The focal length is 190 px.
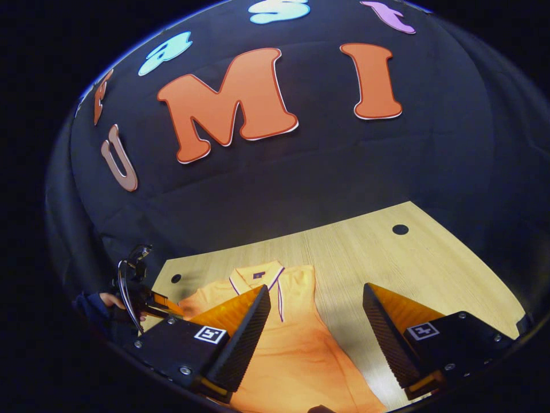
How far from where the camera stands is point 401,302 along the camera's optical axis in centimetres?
8.5

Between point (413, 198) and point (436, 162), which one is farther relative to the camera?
point (413, 198)

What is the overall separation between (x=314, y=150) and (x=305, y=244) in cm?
32.0

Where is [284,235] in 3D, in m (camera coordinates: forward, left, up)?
(0.641, -0.032, -0.115)

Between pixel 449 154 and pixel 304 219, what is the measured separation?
614 millimetres

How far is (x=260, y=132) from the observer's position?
42.8cm

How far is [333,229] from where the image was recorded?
0.581 metres

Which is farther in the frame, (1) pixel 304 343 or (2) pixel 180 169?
(2) pixel 180 169

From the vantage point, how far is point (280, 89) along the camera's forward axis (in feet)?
1.179

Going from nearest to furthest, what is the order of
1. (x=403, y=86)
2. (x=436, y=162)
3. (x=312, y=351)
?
(x=312, y=351) → (x=403, y=86) → (x=436, y=162)

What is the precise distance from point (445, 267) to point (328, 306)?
0.995ft

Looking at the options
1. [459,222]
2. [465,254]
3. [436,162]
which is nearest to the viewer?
[465,254]

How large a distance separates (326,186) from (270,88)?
1.154ft

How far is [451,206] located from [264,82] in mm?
846

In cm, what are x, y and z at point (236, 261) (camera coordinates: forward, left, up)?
(58.4, 13.5, -20.5)

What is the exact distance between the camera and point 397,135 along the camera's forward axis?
1.356 ft

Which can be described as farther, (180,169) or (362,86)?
(180,169)

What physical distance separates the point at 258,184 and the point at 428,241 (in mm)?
519

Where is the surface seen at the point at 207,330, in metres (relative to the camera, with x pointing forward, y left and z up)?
(0.071, 0.040, -0.071)

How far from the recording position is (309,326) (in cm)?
29.2

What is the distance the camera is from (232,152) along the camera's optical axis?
46.1 cm

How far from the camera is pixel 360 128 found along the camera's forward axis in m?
0.413

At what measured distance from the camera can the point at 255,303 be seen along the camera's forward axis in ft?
0.376
